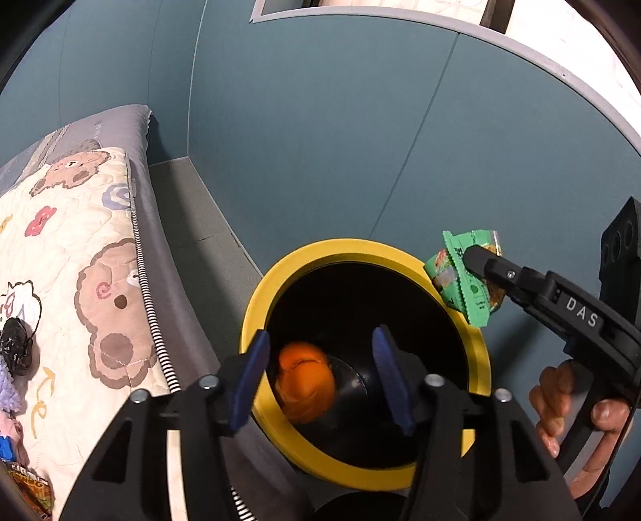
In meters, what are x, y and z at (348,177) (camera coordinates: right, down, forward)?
(0.052, -0.174, 0.429)

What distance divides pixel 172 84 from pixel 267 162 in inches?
44.24

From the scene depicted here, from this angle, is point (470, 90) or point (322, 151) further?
point (322, 151)

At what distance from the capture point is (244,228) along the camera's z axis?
905 mm

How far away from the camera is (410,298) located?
1.029 feet

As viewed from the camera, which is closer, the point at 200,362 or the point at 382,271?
the point at 200,362

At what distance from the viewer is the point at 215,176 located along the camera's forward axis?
1017 mm

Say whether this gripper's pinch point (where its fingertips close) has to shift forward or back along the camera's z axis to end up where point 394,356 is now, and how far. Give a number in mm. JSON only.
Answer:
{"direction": "back", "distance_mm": 36}

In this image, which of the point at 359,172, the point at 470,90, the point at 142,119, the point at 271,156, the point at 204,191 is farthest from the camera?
the point at 204,191

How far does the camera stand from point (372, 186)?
39.5 centimetres

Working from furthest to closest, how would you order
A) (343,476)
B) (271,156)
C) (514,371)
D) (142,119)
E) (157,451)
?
(142,119), (271,156), (514,371), (343,476), (157,451)

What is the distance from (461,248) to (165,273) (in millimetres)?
359

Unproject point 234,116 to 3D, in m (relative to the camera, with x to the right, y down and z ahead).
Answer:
(-0.297, -0.544, 0.695)

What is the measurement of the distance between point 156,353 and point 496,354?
0.44m

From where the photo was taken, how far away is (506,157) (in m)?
0.21

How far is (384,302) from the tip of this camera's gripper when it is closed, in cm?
21.7

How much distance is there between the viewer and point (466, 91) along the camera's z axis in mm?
208

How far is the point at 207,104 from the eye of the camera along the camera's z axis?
87.9cm

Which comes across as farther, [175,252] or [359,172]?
[175,252]

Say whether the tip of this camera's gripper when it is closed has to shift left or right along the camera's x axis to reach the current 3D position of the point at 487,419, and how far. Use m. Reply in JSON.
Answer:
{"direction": "right", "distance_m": 0.057}

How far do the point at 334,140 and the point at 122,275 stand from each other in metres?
0.41

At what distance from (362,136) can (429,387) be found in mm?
403

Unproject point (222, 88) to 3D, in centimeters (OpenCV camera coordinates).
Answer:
(-38.5, -72.5, 71.3)

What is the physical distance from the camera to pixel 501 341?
288 millimetres

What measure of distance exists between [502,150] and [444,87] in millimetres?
114

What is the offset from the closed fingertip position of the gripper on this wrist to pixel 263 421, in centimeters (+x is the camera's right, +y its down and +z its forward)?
(-3.9, 6.7, 1.4)

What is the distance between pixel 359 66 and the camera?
12.01 inches
